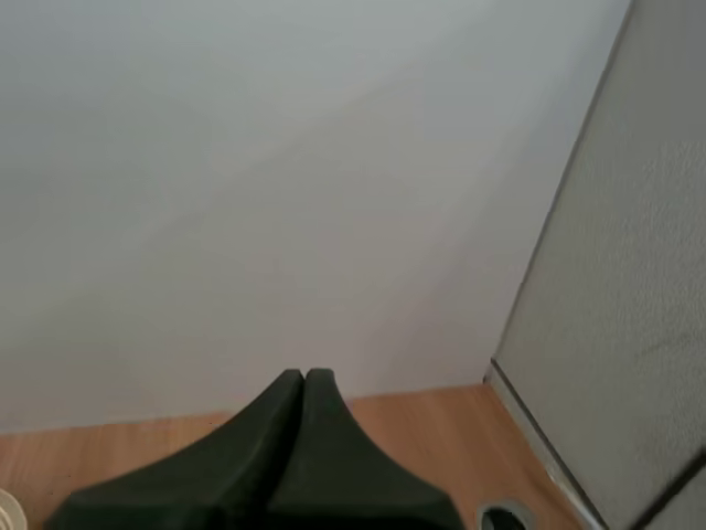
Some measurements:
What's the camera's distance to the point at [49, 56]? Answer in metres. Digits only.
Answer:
0.326
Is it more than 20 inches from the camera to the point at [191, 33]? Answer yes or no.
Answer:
no
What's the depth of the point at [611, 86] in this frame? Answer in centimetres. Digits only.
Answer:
44.0
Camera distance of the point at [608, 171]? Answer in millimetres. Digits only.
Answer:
453
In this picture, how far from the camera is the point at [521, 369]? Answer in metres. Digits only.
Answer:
0.622
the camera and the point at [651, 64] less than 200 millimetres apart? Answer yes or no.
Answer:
no
